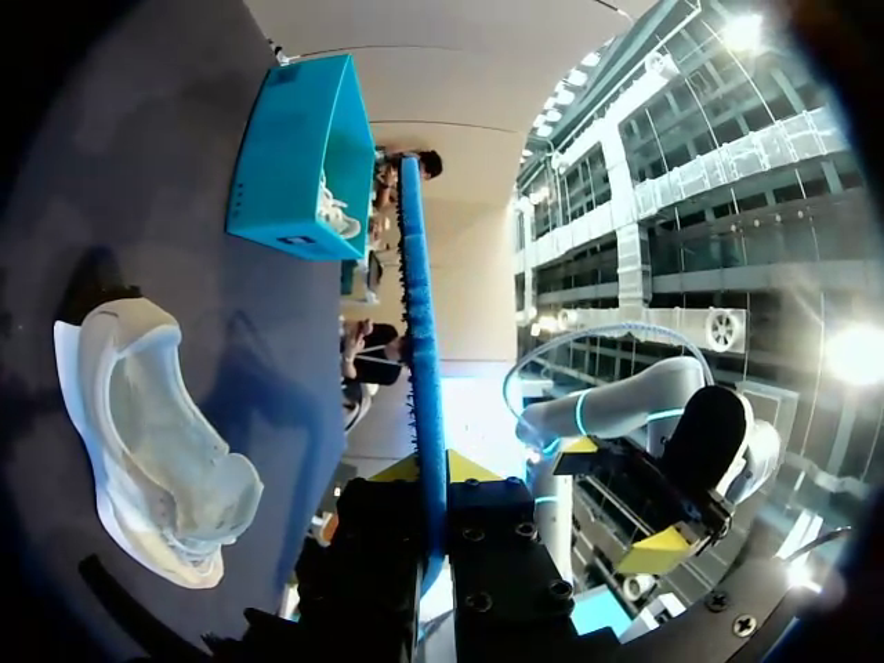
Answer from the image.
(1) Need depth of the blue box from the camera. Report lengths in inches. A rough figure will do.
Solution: 11 inches
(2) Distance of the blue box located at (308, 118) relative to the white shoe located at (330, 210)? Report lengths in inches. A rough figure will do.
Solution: 8 inches
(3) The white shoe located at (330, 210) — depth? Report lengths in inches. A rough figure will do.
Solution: 19 inches
